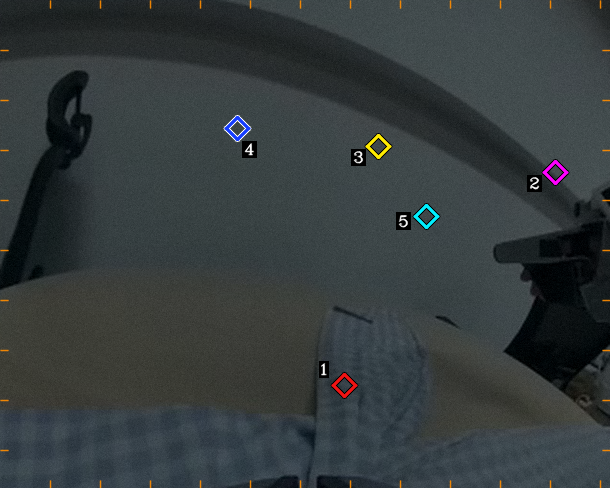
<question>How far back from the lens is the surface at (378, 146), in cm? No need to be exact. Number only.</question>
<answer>113</answer>
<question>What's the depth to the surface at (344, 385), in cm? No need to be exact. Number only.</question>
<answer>27</answer>
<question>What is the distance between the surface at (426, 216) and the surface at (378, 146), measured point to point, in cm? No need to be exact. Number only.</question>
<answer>37</answer>
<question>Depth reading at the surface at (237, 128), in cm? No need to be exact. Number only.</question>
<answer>98</answer>
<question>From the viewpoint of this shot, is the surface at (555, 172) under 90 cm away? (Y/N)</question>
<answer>N</answer>
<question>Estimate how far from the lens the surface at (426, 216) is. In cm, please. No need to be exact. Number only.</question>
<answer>124</answer>
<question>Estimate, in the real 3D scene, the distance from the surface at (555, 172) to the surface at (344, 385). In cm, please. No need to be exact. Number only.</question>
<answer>175</answer>
